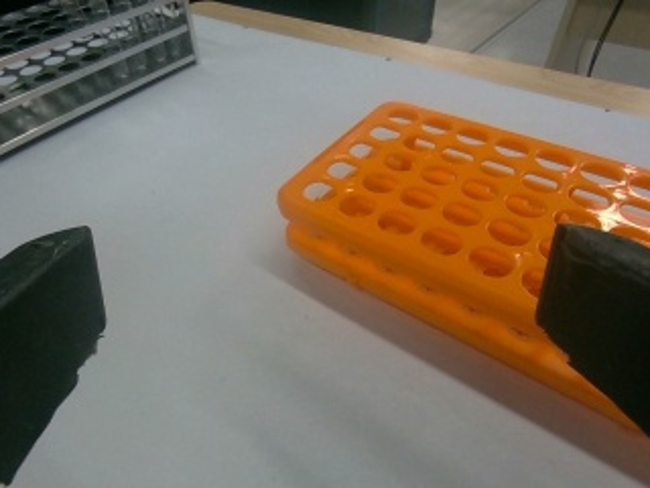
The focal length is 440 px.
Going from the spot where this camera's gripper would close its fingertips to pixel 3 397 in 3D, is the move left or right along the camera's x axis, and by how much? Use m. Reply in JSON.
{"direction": "left", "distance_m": 0.044}

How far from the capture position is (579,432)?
19.1 centimetres

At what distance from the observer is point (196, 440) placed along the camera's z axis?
18.8 cm

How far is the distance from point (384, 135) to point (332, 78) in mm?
159

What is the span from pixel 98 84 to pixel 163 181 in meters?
0.15

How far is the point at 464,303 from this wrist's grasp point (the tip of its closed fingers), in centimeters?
10.6

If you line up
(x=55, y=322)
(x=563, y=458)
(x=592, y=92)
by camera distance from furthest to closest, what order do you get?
(x=592, y=92) > (x=563, y=458) > (x=55, y=322)

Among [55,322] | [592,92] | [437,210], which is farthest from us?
[592,92]

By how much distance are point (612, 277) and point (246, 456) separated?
0.524ft

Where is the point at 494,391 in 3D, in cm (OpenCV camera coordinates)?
(7.5, 6.6, 20.4)

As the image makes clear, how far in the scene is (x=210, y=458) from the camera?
0.18m

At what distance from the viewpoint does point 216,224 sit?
0.938 feet

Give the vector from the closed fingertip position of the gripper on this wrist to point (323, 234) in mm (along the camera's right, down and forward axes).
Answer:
(0, -11, 111)

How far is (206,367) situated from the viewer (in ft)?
0.70

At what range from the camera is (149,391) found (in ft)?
0.67

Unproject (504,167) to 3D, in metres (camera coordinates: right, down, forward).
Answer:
(0.097, -0.041, 0.247)

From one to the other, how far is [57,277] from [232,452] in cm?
14.2

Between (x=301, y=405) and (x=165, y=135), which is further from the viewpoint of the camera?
(x=165, y=135)

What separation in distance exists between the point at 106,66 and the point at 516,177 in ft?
1.16

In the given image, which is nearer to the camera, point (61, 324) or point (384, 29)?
point (61, 324)

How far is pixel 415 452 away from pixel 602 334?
5.18 inches

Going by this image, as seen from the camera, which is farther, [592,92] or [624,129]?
[592,92]

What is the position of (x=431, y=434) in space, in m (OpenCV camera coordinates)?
(0.045, 0.080, 0.191)

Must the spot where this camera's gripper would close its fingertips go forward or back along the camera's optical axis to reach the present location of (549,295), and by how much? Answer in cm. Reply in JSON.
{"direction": "back", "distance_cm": 2.9}

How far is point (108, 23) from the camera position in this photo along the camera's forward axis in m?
0.37

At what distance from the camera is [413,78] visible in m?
0.43

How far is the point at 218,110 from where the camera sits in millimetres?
391
